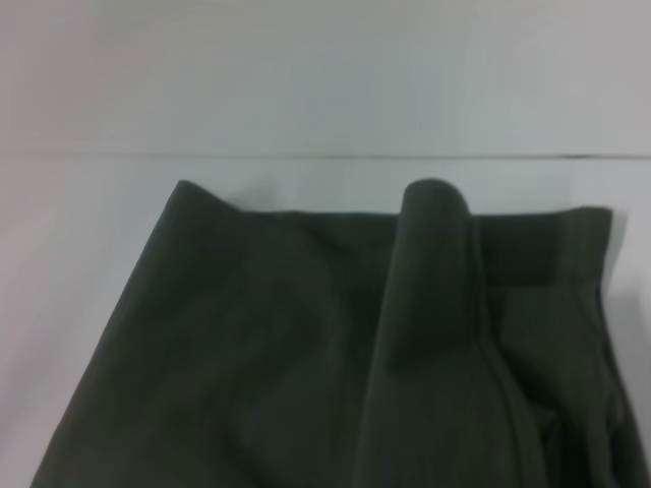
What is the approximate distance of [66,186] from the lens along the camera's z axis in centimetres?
46.0

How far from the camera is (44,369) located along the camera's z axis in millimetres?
368

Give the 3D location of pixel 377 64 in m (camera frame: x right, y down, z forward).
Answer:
(0.031, -0.121, 0.411)

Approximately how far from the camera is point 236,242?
14.02 inches

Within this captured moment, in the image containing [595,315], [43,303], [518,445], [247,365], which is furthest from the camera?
[43,303]

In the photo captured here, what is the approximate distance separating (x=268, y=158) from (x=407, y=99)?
0.315 ft

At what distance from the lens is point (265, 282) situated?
0.339 meters

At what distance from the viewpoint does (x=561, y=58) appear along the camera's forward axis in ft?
1.170

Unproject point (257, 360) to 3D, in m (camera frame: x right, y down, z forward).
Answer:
(-0.038, 0.058, 0.314)

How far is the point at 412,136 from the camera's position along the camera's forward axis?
36.5 centimetres

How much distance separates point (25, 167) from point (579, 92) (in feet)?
1.343

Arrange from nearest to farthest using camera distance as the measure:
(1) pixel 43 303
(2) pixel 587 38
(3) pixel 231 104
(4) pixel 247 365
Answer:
1. (4) pixel 247 365
2. (2) pixel 587 38
3. (1) pixel 43 303
4. (3) pixel 231 104

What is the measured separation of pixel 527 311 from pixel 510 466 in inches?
2.77

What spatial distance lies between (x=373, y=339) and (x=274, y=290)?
0.067 meters

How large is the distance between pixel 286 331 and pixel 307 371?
0.084 ft

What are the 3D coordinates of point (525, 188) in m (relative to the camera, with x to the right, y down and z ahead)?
(0.099, -0.030, 0.318)

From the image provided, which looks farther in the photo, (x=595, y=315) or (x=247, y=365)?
(x=247, y=365)

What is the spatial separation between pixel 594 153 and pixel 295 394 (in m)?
0.193

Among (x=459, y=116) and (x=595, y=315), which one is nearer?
(x=595, y=315)

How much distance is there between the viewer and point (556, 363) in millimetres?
253

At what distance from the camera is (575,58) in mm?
353

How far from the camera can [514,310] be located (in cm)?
27.5

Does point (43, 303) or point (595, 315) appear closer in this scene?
point (595, 315)
